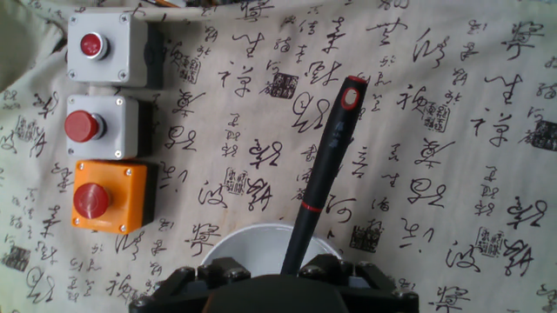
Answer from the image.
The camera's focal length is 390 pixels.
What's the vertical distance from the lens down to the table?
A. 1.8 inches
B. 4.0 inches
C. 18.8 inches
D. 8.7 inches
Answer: C.
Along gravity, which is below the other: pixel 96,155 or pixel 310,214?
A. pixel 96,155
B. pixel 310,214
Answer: A.
